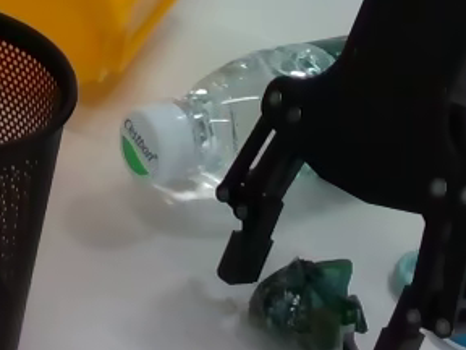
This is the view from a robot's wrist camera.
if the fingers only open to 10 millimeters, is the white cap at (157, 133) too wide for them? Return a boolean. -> True
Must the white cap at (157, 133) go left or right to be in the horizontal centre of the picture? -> right
